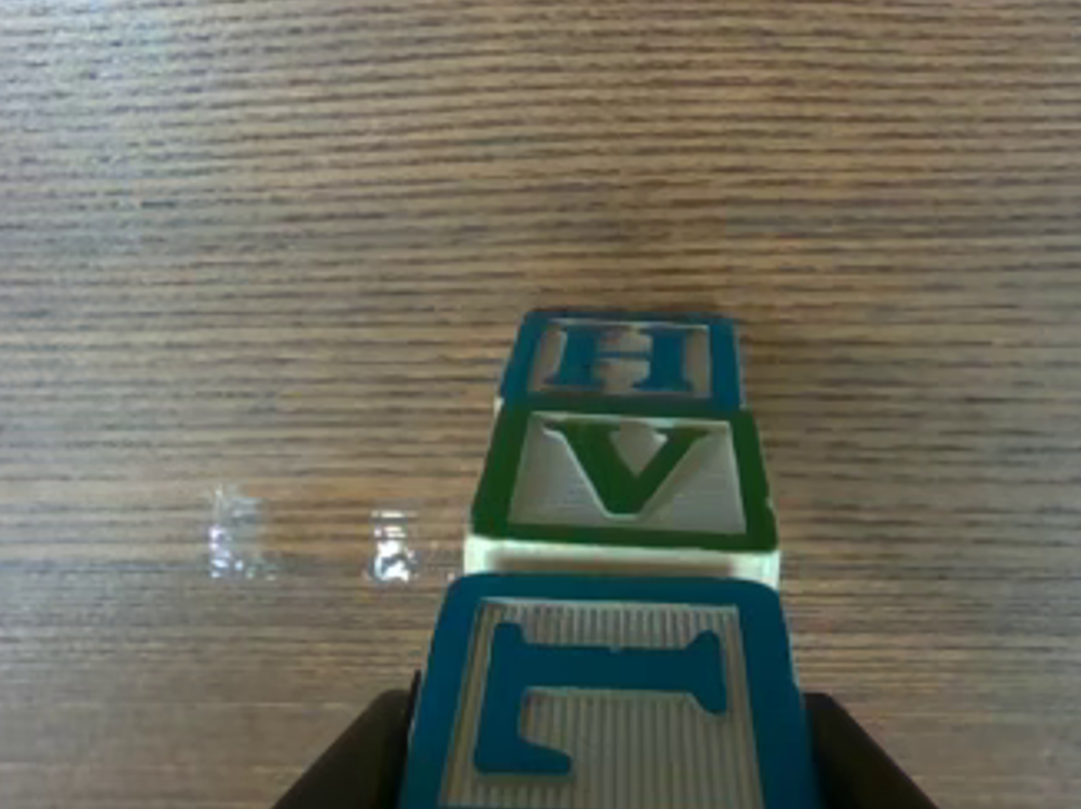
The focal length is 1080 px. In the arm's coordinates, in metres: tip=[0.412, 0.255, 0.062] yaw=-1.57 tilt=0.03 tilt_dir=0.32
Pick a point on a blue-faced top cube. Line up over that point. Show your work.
Blue-faced top cube: at (601, 701)
Spot straight below the gripper: (617, 397)
Offset right in the picture ≈ -0.001 m
Offset up in the picture ≈ 0.012 m (measured in the arm's xy plane; from this camera angle, the point appears below the landing spot)
Picture right, in the arm's axes = (cos(yaw), sin(yaw)) = (cos(-1.57), sin(-1.57)) = (0.001, -1.000)
Picture up, in the arm's axes = (-sin(yaw), cos(yaw)) = (1.000, 0.001)
Move = offset right × picture right + offset up × picture up = -0.001 × (0.001, -1.000) + 0.012 × (1.000, 0.001) = (0.012, 0.001) m
New position = tip + move = (0.412, 0.255) + (0.012, 0.001) = (0.424, 0.256) m
Length of the move = √(0.012² + 0.001²) = 0.012 m
Lined up already (within 0.02 m)? 0.012 < 0.02, so yes
